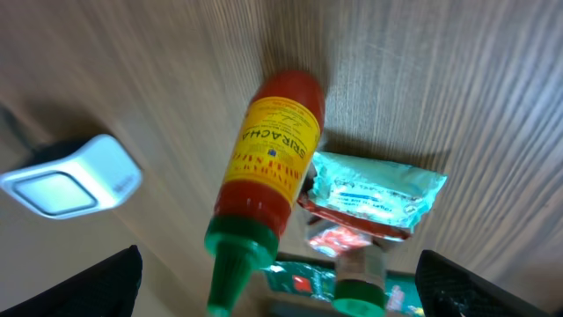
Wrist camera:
Input: How far off is the green-lidded jar at pixel [358, 302] from the fingertips in each gripper direction?
Options: right: 3.8in, down: 9.1in and forward: 6.6in | right: 3.8in, up: 9.1in and forward: 6.6in | left: 3.8in, down: 9.1in and forward: 6.6in | left: 3.8in, up: 9.1in and forward: 6.6in
Output: right: 3.8in, down: 9.1in and forward: 6.6in
